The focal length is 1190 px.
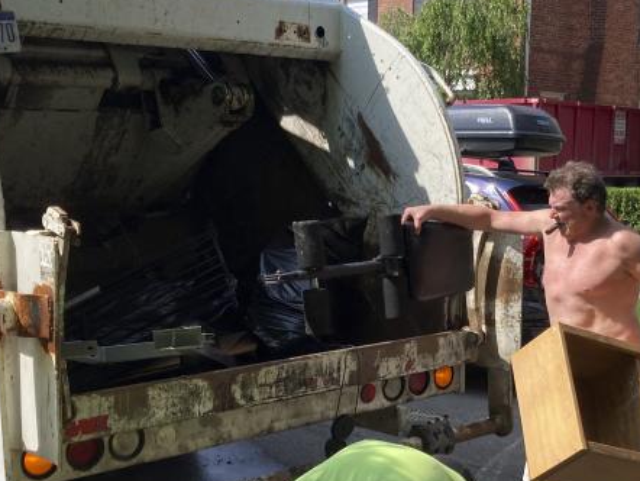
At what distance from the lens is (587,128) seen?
73.2ft

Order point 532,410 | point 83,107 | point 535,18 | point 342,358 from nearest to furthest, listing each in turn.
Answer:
point 532,410
point 342,358
point 83,107
point 535,18

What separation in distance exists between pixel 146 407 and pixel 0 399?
1.63ft

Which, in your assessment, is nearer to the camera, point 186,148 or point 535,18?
point 186,148

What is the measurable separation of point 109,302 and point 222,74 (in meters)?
1.11

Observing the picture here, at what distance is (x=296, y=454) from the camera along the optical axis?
621 cm

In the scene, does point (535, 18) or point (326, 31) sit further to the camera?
point (535, 18)

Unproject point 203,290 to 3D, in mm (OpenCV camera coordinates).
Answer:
(-521, 228, 5472)

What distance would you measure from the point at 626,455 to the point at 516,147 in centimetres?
489

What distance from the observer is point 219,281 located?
18.2ft

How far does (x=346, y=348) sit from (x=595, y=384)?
0.97 m

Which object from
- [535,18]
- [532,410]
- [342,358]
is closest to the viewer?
[532,410]

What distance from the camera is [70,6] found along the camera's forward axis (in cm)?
439

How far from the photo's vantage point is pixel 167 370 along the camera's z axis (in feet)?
14.2

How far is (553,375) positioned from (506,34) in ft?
77.0

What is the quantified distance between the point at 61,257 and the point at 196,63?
218cm

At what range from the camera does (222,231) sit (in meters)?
5.83

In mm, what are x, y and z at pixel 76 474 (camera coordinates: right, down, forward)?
(-732, 706, 3652)

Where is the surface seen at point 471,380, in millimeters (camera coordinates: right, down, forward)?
(956, 883, 7479)

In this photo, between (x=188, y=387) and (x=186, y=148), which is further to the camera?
(x=186, y=148)

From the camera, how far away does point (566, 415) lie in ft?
10.9

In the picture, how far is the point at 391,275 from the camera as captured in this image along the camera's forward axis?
4557 millimetres

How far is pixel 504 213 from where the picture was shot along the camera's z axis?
4.56 m
